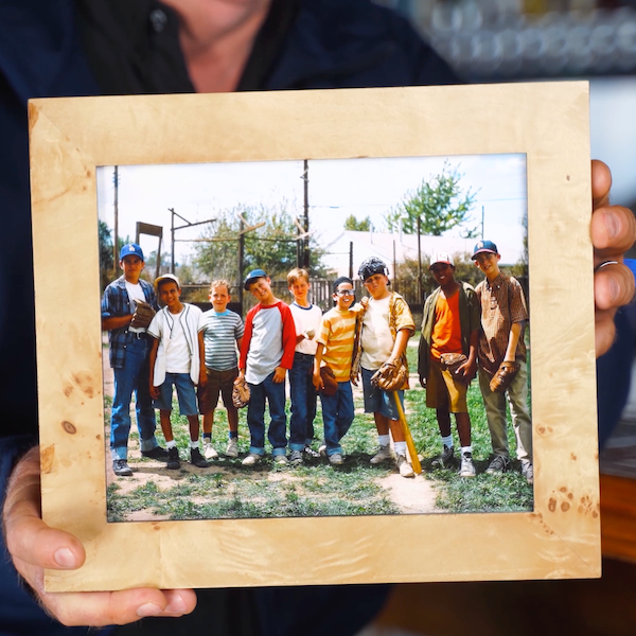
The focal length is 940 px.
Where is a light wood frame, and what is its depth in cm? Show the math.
Location: (318, 137)
Edges: (38, 298), (594, 366)
Apparent size = sqrt((594 - 38)^2 + (366 - 298)^2) = 560 px
Actual size: about 32.8 cm
Distance = focal length * actual size / apparent size = 940 * 32.8 / 560 = 55.1 cm
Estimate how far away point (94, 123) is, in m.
0.547
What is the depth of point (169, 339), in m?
0.560
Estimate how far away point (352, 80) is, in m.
0.715
